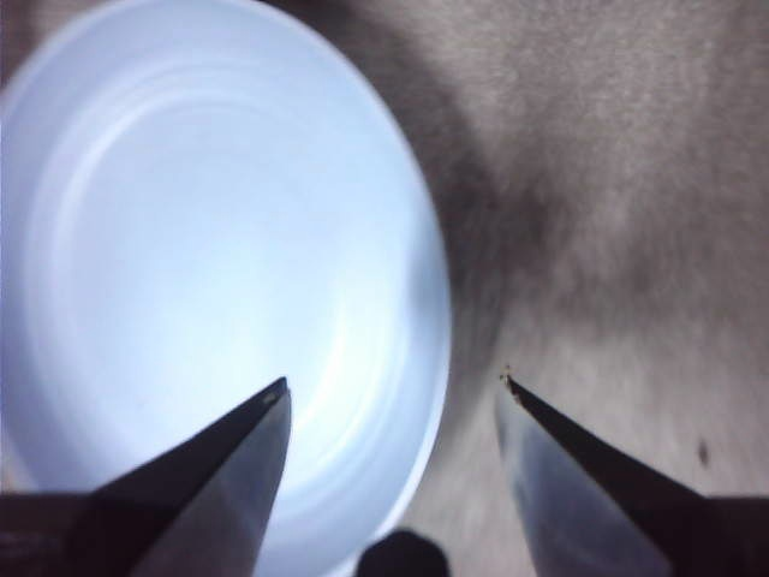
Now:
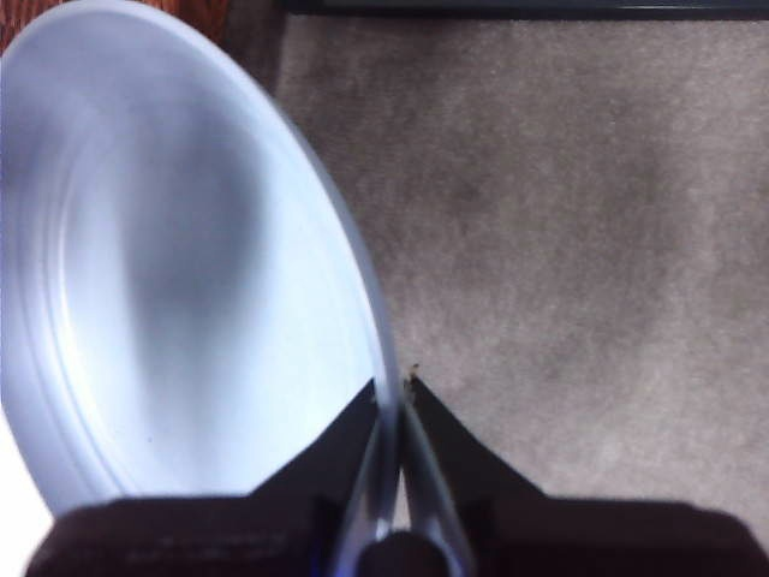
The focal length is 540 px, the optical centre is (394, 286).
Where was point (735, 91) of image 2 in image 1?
[578, 61]
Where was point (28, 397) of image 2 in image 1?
out of view
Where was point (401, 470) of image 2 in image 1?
on the gripper
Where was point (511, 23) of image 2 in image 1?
out of view
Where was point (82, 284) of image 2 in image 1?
out of view
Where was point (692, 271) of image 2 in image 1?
[546, 290]
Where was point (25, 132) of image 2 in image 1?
out of view
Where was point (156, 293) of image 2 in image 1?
out of view
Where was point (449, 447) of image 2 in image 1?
on the gripper
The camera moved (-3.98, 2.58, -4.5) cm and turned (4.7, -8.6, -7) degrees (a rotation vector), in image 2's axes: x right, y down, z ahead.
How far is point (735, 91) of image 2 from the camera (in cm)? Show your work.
Same point in image 1: (578, 61)
Lens distortion: small
With the camera's turn undone = (578, 61) rotated by (-4.7, 8.6, 7) degrees = (692, 128)
Disparity in x = 692 - 735 = -43 px
Pixels from centre = 692 - 394 = 298 px
Depth = (focal length * move right - pixels from centre * move ahead) / disparity = (540 * (-3.98) - 298 * (-4.5)) / (-43) = (-2149.2 - (-1341)) / (-43) = -808.2 / (-43) = 18.8 cm
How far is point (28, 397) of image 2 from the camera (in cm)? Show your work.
Same point in image 1: out of view, so can't triangulate
Estimated depth ≈ 21.8 cm
